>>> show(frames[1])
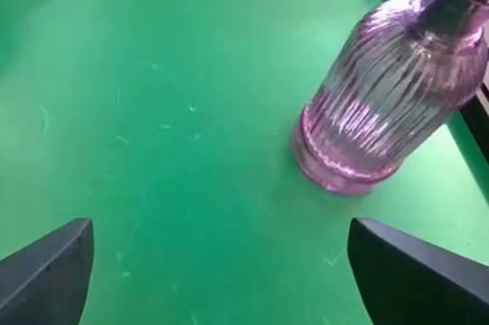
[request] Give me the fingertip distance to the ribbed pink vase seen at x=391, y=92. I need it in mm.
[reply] The gap between the jaw tips and the ribbed pink vase seen at x=391, y=92 is about 121 millimetres.
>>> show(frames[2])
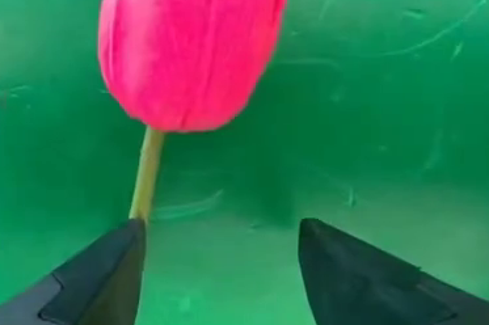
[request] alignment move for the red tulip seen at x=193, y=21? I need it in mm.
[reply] Before approaching the red tulip seen at x=193, y=21, the arm must first move 10 millimetres to the left and 53 millimetres up.
